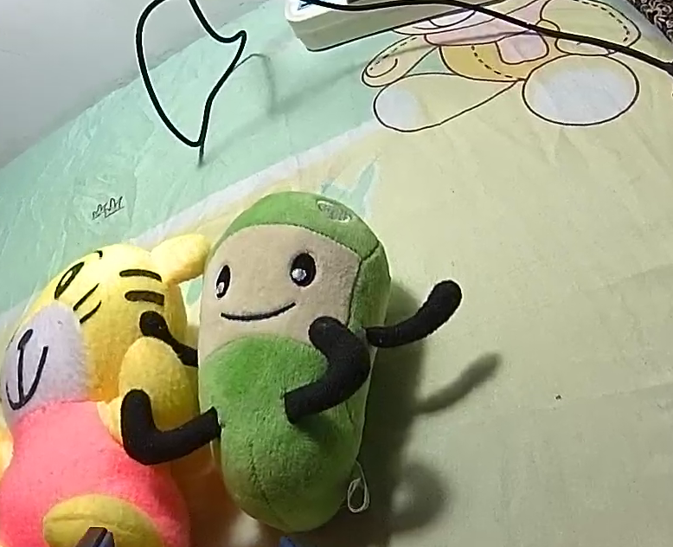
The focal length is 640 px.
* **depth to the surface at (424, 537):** 22 cm.
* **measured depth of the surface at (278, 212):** 25 cm.
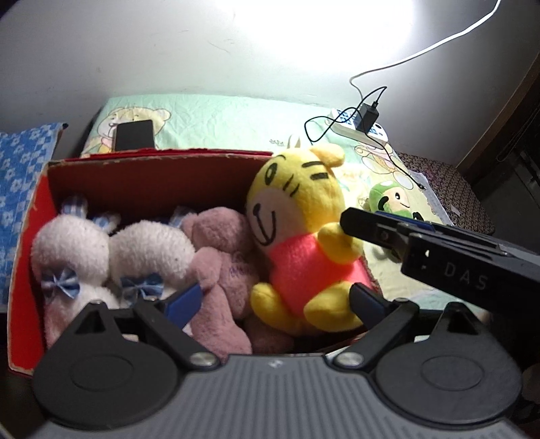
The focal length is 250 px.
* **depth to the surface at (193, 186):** 25 cm.
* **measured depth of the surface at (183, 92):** 52 cm.
